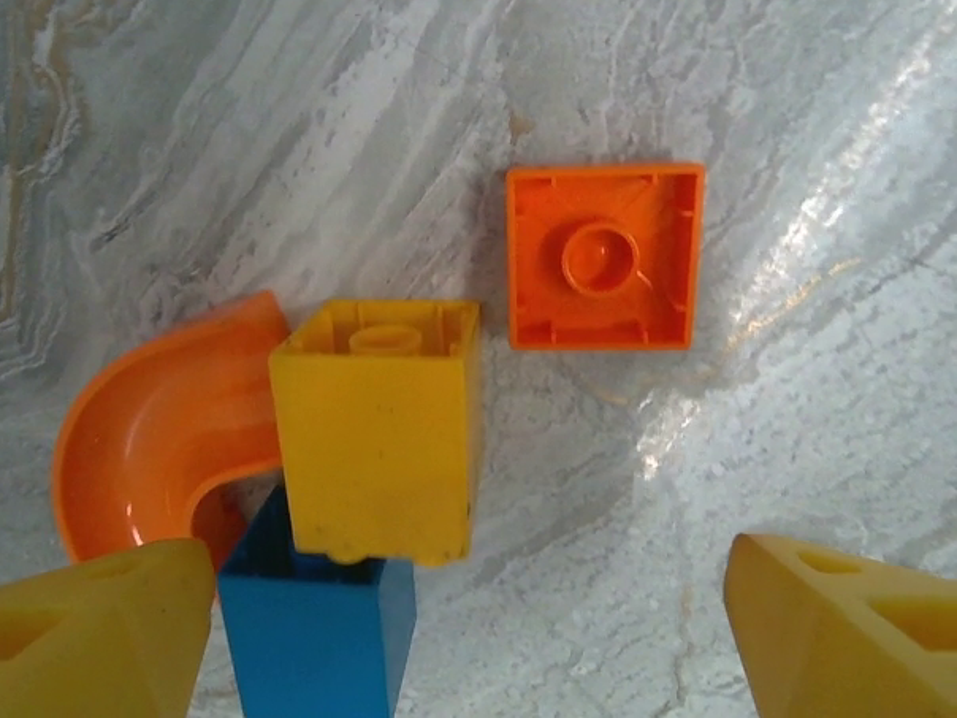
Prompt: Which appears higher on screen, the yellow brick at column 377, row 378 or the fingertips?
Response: The yellow brick at column 377, row 378.

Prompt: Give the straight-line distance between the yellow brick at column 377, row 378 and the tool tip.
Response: 32 mm.

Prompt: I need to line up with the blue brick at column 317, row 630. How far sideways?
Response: 28 mm left.

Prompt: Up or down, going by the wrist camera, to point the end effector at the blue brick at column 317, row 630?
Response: Down.

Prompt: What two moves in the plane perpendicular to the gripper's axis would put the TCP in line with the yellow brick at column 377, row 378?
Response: 14 mm left and 24 mm up.

